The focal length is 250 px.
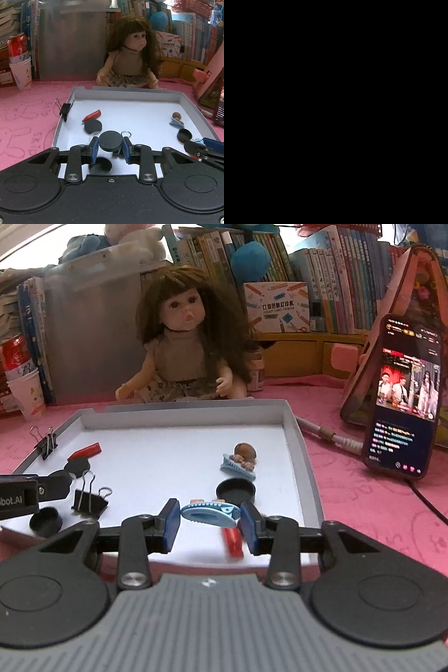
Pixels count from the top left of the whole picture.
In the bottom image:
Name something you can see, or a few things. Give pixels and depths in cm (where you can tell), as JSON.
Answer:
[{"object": "light blue hair clip", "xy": [208, 514]}, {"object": "small figurine", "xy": [242, 456], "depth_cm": 26.1}, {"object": "black cap", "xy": [235, 493], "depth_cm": 21.9}, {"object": "phone", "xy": [405, 396], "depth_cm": 21.2}, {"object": "black binder clip", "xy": [91, 498], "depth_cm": 20.9}]

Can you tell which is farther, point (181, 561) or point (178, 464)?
point (178, 464)

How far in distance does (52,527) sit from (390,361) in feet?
1.21

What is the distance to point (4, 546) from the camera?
16.9 centimetres

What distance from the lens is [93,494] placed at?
0.21 metres

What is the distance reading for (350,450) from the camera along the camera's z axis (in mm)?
264

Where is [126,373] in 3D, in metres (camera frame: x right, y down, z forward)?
(-0.186, -0.142, 0.452)

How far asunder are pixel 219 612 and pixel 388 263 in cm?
62.8

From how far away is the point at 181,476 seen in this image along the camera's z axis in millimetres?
256

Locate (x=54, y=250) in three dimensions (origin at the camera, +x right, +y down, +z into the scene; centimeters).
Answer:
(-49.0, -58.3, 45.7)

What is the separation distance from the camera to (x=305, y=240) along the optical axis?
15.65 inches

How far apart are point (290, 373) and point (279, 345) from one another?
5.7 centimetres

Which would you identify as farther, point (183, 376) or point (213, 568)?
point (183, 376)

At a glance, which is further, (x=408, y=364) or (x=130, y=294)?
(x=130, y=294)

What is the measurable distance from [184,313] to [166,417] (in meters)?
0.15

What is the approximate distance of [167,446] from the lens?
301mm

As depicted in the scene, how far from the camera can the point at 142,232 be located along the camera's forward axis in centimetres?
37.6

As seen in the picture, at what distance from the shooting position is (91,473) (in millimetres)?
264
